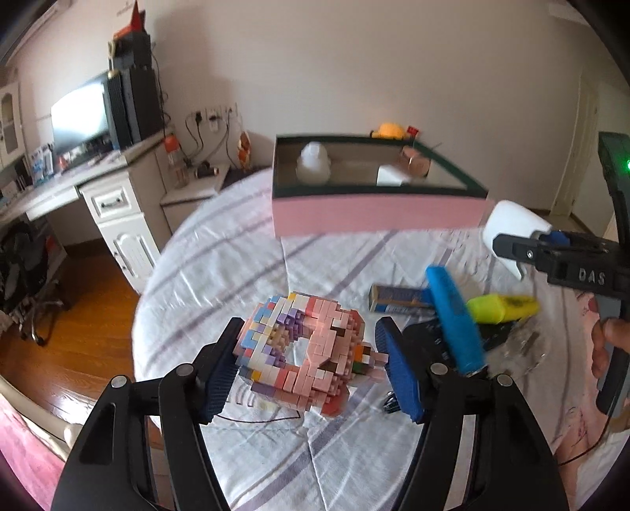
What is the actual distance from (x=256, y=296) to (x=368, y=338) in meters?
0.095

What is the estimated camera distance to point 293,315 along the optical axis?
0.101 metres

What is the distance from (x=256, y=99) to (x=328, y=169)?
3.364 feet

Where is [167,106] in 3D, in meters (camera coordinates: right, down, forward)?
(-0.757, -0.816, 0.943)

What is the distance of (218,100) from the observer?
3.277 feet

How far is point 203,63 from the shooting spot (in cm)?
84.3

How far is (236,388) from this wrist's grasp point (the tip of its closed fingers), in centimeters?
6.8

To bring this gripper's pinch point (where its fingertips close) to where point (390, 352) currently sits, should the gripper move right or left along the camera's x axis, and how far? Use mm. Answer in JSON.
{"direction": "right", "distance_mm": 35}

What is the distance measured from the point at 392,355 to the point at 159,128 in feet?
4.407

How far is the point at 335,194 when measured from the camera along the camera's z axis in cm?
23.6

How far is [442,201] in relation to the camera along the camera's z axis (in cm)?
25.0

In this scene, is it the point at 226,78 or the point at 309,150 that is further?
the point at 226,78

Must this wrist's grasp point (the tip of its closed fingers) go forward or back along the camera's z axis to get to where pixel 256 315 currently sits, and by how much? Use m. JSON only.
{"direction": "back", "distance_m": 0.029}

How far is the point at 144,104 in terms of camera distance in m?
0.738

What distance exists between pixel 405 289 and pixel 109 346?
1291 mm

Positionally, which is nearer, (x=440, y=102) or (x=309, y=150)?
(x=309, y=150)

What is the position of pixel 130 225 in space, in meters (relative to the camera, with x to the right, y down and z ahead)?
(-0.748, -0.139, 0.816)

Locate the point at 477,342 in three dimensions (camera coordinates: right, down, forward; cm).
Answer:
(11.3, 5.6, 12.7)

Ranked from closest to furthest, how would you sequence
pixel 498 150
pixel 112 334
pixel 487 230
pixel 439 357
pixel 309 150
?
pixel 439 357, pixel 487 230, pixel 309 150, pixel 112 334, pixel 498 150

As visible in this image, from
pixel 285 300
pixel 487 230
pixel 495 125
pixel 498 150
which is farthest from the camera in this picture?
pixel 498 150

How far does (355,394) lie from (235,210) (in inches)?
10.06

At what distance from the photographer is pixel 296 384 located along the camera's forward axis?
0.079 meters

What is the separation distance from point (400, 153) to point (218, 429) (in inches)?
19.03

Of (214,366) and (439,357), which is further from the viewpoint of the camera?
(439,357)

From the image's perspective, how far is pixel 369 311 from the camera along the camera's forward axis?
0.607 feet

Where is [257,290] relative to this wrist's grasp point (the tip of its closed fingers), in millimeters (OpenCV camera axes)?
(-43, -8, 70)

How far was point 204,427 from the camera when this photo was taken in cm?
11.4
